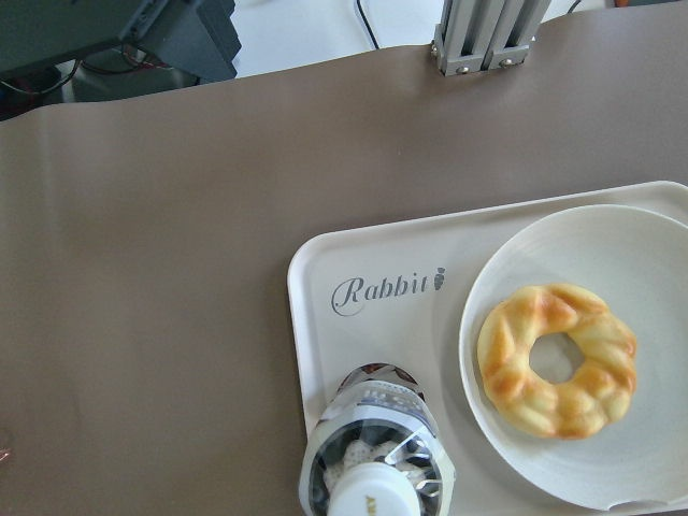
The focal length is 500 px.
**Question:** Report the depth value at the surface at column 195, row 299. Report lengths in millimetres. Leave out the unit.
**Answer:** 393

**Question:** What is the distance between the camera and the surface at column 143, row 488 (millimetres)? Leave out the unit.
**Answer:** 376

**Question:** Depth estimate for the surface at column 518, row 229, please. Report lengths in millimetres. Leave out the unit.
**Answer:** 378

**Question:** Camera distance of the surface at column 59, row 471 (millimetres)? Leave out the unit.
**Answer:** 384

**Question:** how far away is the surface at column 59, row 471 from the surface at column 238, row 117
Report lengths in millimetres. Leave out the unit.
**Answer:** 312

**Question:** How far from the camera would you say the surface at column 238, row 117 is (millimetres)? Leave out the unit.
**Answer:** 410

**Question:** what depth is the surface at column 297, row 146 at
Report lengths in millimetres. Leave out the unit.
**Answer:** 402

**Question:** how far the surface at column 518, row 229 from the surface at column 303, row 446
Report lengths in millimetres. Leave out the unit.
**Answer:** 230

